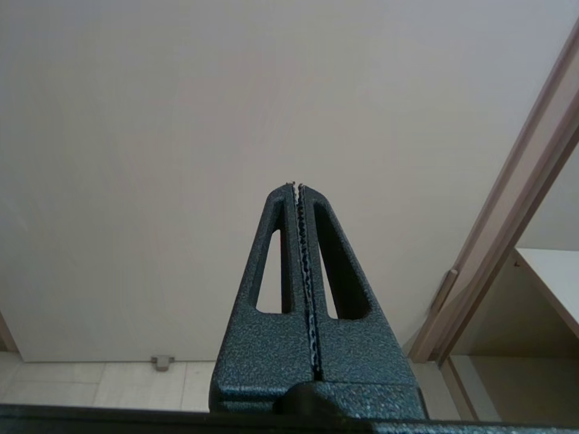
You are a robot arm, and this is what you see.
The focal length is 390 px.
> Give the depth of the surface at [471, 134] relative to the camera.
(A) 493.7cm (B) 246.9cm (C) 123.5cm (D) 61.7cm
D
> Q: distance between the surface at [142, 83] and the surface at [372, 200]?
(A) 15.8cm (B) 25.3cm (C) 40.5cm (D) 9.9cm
C
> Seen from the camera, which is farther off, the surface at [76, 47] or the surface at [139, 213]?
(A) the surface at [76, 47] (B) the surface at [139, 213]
B
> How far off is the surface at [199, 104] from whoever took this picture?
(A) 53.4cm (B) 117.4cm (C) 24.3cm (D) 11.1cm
A
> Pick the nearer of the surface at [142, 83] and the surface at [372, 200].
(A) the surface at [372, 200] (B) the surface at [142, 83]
B
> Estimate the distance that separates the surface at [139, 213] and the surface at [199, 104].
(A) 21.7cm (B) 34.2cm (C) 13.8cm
A
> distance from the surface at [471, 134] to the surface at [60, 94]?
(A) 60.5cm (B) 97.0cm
A
